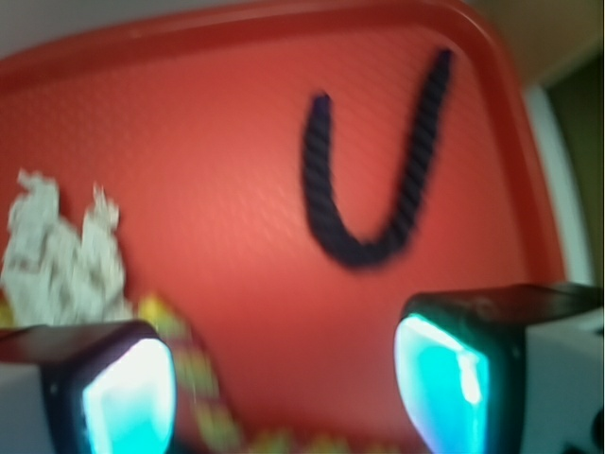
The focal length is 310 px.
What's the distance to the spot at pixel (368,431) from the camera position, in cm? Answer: 17.0 centimeters.
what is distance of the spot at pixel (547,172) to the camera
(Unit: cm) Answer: 19.5 centimeters.
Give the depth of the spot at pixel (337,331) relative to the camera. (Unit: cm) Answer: 17.4 centimeters.
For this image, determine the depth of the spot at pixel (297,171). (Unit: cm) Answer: 18.1 centimeters.
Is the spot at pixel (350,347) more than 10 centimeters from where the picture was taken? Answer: Yes.
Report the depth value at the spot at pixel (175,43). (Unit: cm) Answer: 18.0 centimeters.
